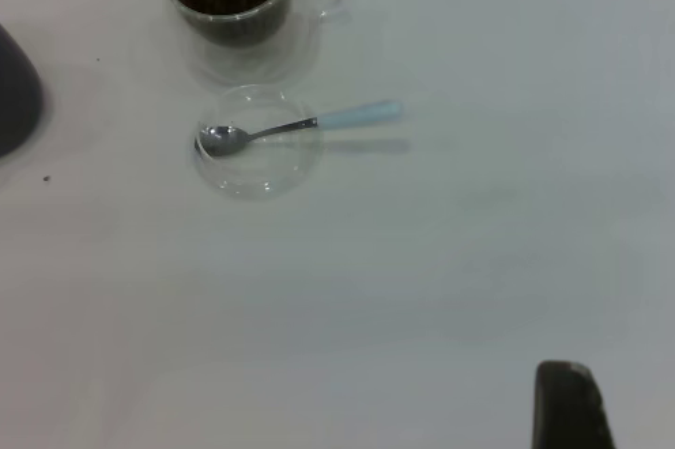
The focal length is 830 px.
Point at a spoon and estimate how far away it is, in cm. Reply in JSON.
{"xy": [222, 139], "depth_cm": 56.8}
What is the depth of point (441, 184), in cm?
55.1
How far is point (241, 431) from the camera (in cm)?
46.7
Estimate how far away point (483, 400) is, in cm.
47.3
